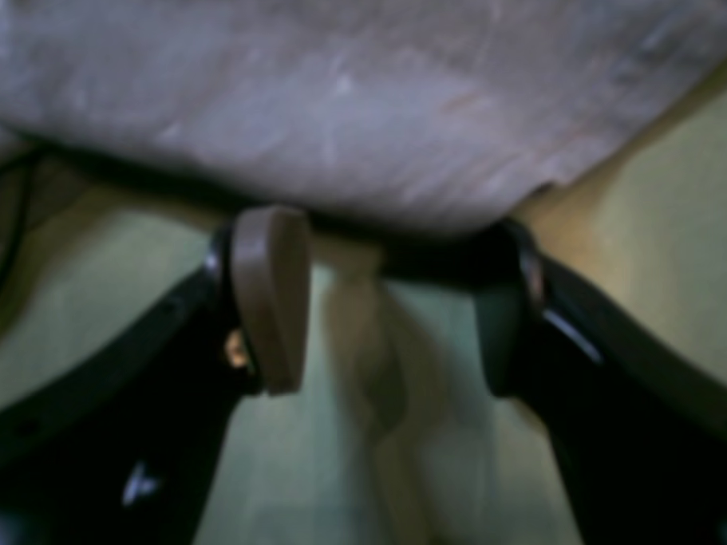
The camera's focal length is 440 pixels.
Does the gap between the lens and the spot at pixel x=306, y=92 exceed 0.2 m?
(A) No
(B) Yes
(A) No
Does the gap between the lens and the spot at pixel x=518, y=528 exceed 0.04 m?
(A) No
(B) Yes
(B) Yes
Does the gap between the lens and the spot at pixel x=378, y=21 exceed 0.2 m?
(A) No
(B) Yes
(A) No
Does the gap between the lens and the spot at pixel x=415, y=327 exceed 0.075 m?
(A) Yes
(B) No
(A) Yes
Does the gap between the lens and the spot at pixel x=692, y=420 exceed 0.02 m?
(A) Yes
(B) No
(A) Yes
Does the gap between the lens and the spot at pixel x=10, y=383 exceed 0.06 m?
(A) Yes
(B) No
(A) Yes
